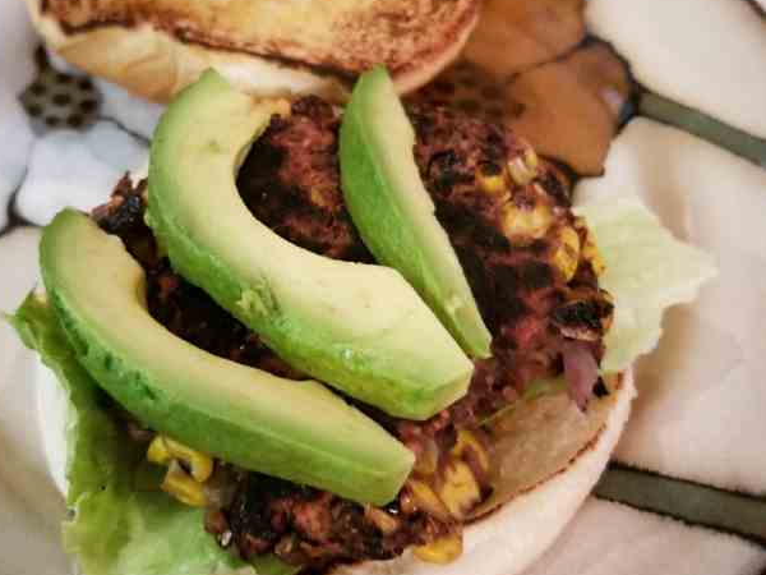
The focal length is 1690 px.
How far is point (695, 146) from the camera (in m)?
0.405
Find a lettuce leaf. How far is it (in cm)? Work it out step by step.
Position in the image: (175, 538)
Edges: (63, 528), (701, 252)
Size in pixels = √((701 - 63)² + (528 - 252)²) = 695 px
Physical size ≈ 13.1 cm
Depth = focal length · physical size / size in pixels = 1690 · 13.1 / 695 = 31.9 cm
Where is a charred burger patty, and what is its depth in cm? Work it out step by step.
Position in the image: (499, 274)
Edges: (250, 557), (507, 132)
Size in pixels = √((507 - 250)² + (557 - 132)²) = 497 px
Physical size ≈ 9.4 cm
Depth = focal length · physical size / size in pixels = 1690 · 9.4 / 497 = 32.0 cm
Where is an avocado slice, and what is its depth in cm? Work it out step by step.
Position in the image: (206, 380)
Edges: (40, 262), (390, 500)
Size in pixels = √((390 - 40)² + (500 - 262)²) = 423 px
Physical size ≈ 7.4 cm
Depth = focal length · physical size / size in pixels = 1690 · 7.4 / 423 = 29.6 cm
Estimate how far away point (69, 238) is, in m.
0.322
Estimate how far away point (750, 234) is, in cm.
38.6
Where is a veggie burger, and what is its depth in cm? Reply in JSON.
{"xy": [291, 217], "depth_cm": 32.5}
